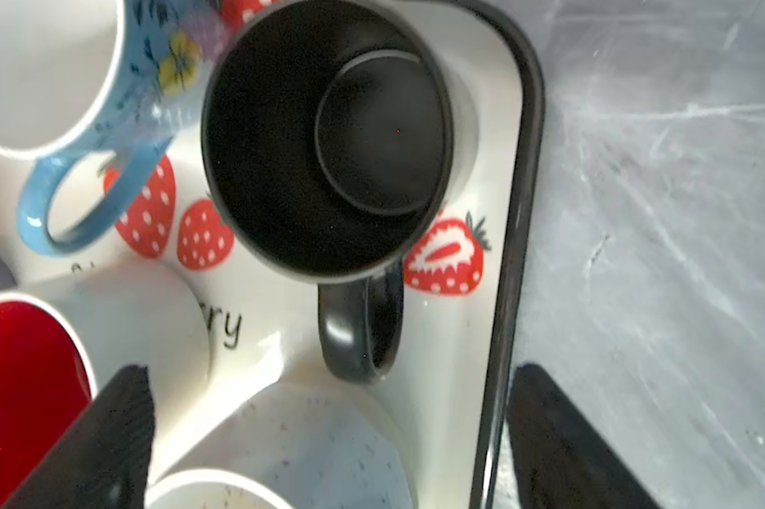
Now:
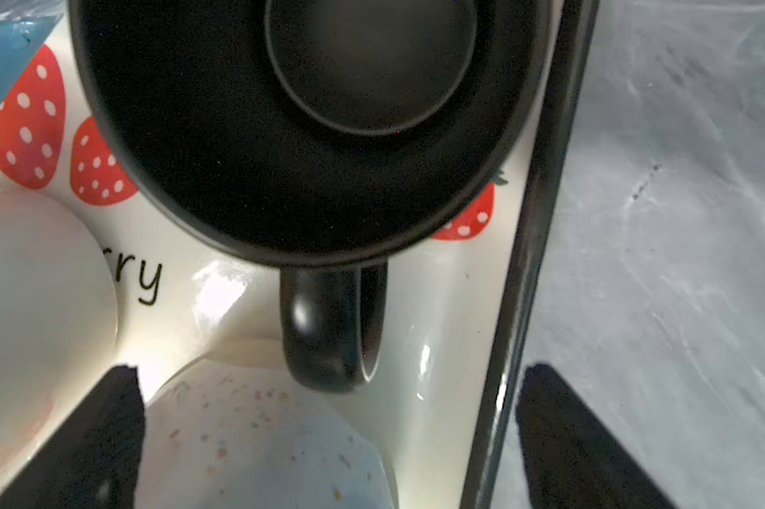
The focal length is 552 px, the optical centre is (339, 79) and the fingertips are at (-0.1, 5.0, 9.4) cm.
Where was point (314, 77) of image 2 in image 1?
[349, 173]
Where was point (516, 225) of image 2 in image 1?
[498, 283]
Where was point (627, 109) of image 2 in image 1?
[580, 193]
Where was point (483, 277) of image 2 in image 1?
[479, 325]
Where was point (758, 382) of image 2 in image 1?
[705, 414]
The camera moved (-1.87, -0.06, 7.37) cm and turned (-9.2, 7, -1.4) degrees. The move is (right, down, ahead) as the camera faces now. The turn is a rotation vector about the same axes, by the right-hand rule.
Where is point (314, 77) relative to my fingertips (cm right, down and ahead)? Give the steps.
Match in image 1: (349, 173)
Lens distortion: small
With the camera's turn undone = (349, 173) rotated by (9.2, -7, 1.4) degrees = (280, 83)
Disparity in x = 280 − 314 = -34 px
Pixels from centre = 280 − 339 = -59 px
Depth = (focal length × move right − pixels from centre × move ahead) ÷ disparity = (552 × (-1.87) − (-59) × 7.37) ÷ (-34) = (-1032.24 − (-434.83)) ÷ (-34) = -597.41 ÷ (-34) = 17.6 cm
Right of the camera = (x − centre x) × depth ÷ focal length = (314 − 339) × 17.6 ÷ 552 = -0.8 cm
Down from the camera = (y − centre y) × depth ÷ focal length = (77 − 79) × 17.6 ÷ 552 = -0.1 cm
Offset = (right, down, depth) − fingertips = (-0.8, -0.1, 17.6) − (-0.1, 5.0, 9.4) = (-0.7, -5.1, 8.2) cm
Would the fingertips close on that exact spot? no
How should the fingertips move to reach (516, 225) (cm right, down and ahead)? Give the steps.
Match in image 1: (498, 283)
Lens distortion: small
With the camera's turn undone = (498, 283) rotated by (9.2, -7, 1.4) degrees = (418, 186)
Disparity in x = 418 − 516 = -98 px
Pixels from centre = 418 − 339 = 79 px
Depth = (focal length × move right − pixels from centre × move ahead) ÷ disparity = (552 × (-1.87) − 79 × 7.37) ÷ (-98) = (-1032.24 − 582.23) ÷ (-98) = -1614.47 ÷ (-98) = 16.5 cm
Right of the camera ≈ 5.3 cm
Down from the camera ≈ 4.1 cm
Offset = (right, down, depth) − fingertips = (5.3, 4.1, 16.5) − (-0.1, 5.0, 9.4) = (5.4, -0.9, 7.1) cm
Would the fingertips close on that exact spot? no
